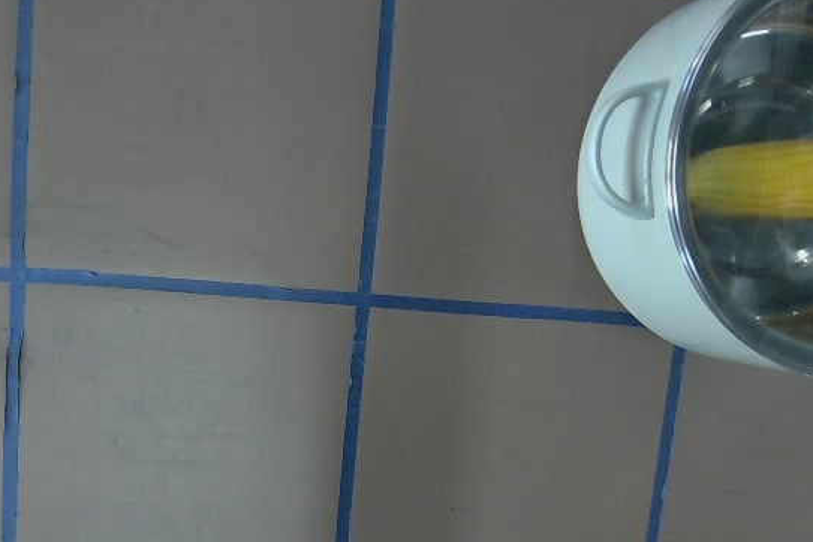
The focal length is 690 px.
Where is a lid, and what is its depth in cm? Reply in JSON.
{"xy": [744, 151], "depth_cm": 42.4}
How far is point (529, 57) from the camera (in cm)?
48.4
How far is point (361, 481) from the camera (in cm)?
51.2
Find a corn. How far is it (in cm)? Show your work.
Location: (767, 180)
Edge pixels: (752, 144), (752, 216)
Size in pixels = 216 - 144 = 72 px
Physical size ≈ 4.4 cm
Depth = focal length × physical size / size in pixels = 690 × 4.4 / 72 = 42.2 cm
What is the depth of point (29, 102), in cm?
46.4
